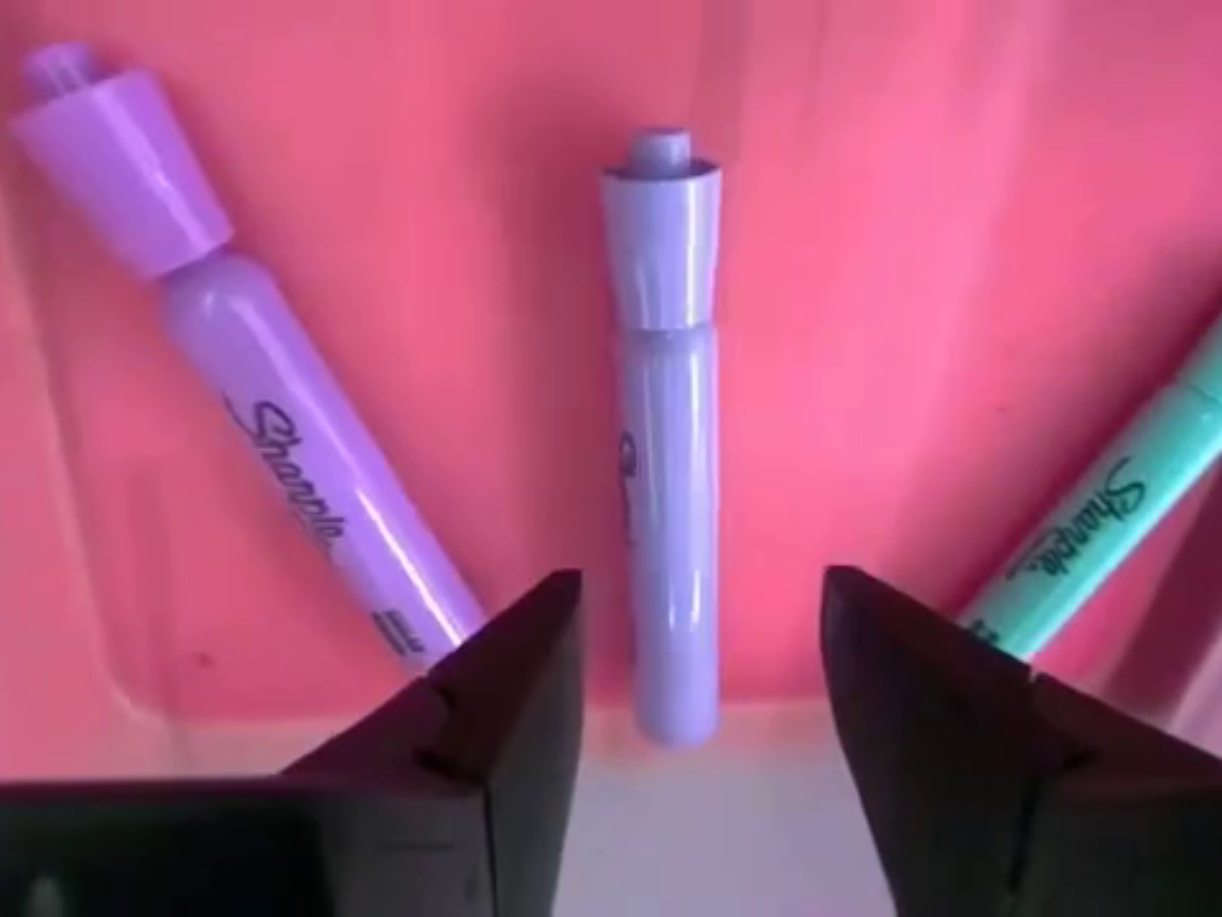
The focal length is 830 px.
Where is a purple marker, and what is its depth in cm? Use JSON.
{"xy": [660, 189], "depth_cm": 12.0}
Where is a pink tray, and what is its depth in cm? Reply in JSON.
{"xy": [1022, 169], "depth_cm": 14.3}
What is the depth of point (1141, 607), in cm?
20.4
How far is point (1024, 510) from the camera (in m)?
0.183
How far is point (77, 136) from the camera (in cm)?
10.3
